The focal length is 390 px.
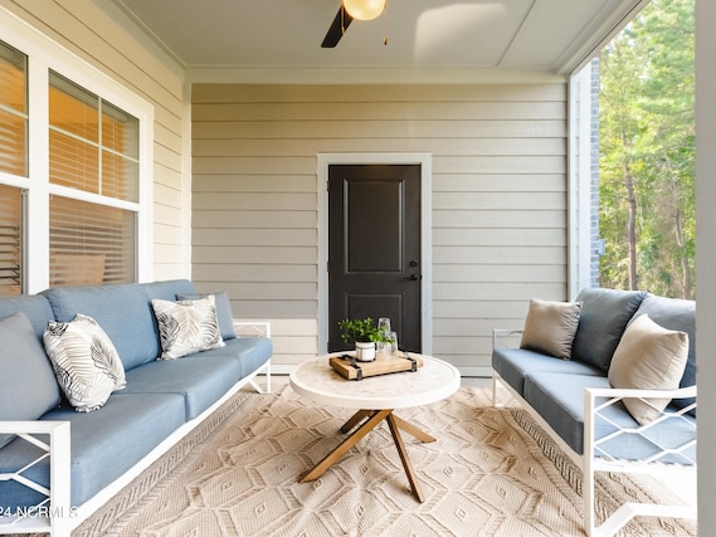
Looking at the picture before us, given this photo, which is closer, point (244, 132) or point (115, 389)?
point (115, 389)

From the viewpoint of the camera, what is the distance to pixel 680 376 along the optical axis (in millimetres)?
1591

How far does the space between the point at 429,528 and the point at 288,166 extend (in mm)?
3104

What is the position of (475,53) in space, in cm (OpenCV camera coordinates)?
(103, -188, 338)

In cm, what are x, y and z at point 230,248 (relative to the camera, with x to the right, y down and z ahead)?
(-122, -19, 378)

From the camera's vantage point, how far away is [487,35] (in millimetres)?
3122

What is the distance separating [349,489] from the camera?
71.8 inches

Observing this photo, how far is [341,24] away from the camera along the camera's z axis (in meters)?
2.38

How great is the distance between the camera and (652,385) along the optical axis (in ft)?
5.31

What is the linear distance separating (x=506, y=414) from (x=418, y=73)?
3.04 m

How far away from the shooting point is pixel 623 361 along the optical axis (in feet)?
5.82

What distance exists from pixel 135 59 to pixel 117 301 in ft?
6.54

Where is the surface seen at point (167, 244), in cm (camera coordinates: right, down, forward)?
(-169, -21, 352)

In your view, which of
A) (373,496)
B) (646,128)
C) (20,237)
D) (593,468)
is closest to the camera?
(593,468)

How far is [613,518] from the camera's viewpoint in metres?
1.55

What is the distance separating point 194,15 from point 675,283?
4171 millimetres

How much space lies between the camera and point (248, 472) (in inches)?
78.8

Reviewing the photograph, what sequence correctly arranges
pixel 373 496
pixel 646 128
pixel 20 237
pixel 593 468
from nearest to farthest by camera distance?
pixel 593 468, pixel 373 496, pixel 20 237, pixel 646 128

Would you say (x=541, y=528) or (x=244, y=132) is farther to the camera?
(x=244, y=132)

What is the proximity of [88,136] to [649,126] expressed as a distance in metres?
4.30

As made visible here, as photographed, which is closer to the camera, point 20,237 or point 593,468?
point 593,468

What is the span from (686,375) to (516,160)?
8.10ft

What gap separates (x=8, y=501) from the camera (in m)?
1.21
